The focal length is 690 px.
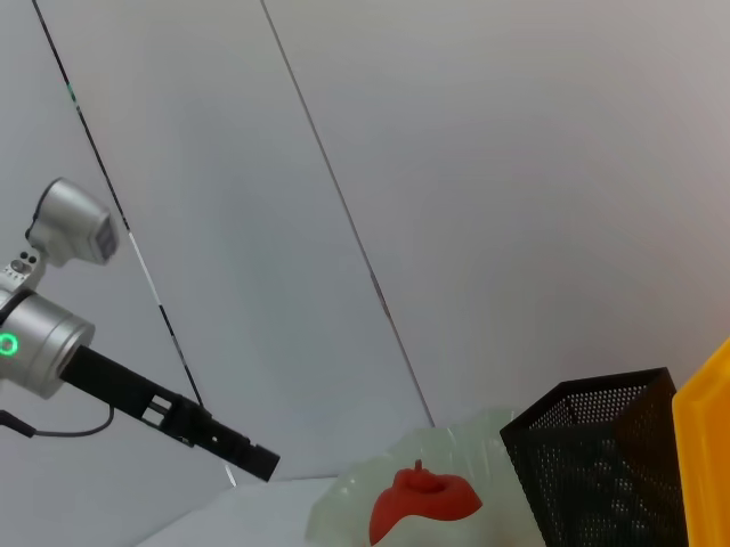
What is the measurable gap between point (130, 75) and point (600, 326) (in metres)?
0.641

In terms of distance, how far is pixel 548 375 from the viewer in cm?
59.8

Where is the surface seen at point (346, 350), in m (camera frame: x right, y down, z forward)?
(-0.029, 0.083, 0.756)

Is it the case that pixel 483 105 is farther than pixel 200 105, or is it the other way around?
pixel 200 105

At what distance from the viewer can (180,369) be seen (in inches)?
38.03

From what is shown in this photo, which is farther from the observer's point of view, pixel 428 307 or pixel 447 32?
pixel 428 307

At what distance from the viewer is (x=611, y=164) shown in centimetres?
51.1

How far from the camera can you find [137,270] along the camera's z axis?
3.117 feet

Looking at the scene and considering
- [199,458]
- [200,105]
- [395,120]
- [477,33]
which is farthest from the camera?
[199,458]

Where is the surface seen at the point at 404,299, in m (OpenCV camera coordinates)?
(0.031, 0.024, 0.679)

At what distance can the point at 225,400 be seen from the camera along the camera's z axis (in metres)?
0.936

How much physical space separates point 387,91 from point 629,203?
0.236 meters

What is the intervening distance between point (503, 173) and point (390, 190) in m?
0.123

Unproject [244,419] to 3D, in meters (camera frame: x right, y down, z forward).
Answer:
(-0.170, 0.192, 0.918)

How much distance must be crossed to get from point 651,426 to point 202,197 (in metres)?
0.620

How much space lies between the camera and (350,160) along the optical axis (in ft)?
2.208

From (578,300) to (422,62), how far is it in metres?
0.239

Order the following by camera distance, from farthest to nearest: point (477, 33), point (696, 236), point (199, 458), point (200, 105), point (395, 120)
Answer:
point (199, 458)
point (200, 105)
point (395, 120)
point (477, 33)
point (696, 236)

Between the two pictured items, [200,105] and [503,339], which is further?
[200,105]

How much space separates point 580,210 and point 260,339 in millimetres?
451

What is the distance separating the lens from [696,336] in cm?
50.6

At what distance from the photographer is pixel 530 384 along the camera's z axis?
612mm

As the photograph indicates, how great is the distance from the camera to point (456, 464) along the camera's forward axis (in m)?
0.621
